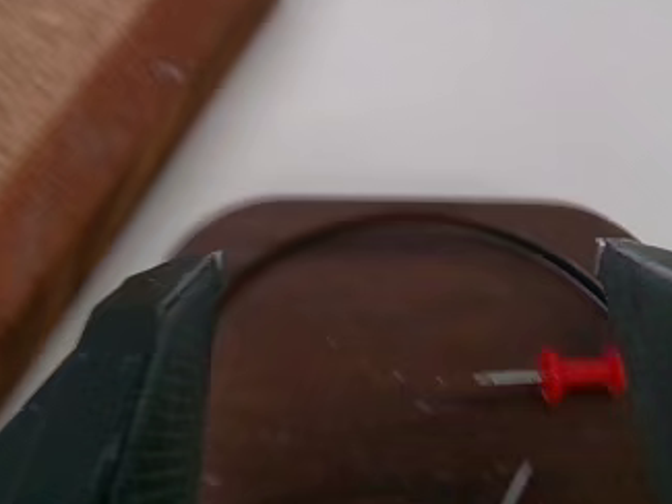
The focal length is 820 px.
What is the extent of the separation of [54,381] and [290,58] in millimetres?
132

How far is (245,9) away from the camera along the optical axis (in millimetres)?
178

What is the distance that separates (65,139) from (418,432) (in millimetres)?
88

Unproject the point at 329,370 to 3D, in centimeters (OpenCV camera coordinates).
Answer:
(-0.1, 2.0, 14.0)

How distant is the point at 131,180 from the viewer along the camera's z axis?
15.5 cm

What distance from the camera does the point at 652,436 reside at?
93mm

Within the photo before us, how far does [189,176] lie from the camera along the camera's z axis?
17.5cm

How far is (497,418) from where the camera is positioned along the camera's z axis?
0.137 m

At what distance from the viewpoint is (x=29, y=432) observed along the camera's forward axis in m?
0.068

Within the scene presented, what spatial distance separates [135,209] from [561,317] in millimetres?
82

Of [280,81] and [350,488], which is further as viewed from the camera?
[280,81]

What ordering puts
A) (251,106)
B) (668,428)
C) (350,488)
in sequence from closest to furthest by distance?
(668,428), (350,488), (251,106)

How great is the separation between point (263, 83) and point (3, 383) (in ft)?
0.290

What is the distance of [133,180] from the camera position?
155 millimetres

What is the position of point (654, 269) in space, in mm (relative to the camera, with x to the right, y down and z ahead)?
(35, 2, 90)

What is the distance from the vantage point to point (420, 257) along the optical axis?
0.151 meters

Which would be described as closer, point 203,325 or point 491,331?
point 203,325
